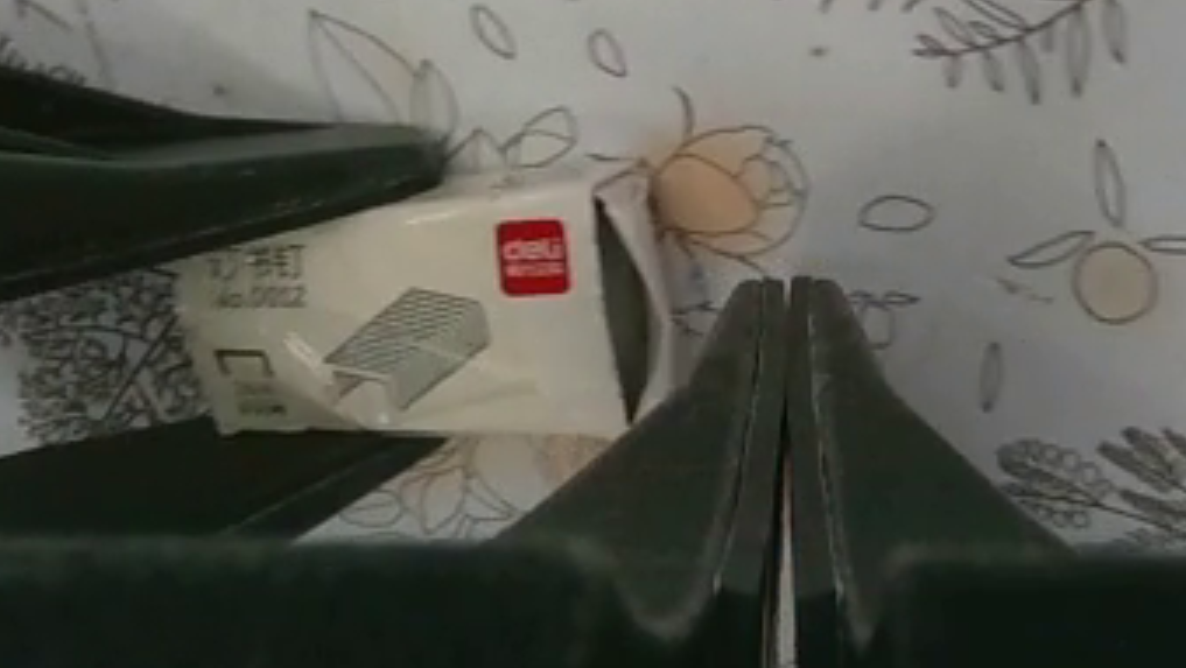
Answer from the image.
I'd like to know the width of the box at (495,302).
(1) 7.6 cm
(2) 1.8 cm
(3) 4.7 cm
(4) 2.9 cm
4

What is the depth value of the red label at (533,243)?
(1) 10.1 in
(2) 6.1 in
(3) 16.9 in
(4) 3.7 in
2

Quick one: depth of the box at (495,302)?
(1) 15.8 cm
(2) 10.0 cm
1

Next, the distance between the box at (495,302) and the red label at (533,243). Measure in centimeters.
0.9 cm.

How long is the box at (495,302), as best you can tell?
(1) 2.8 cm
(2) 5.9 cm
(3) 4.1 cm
2

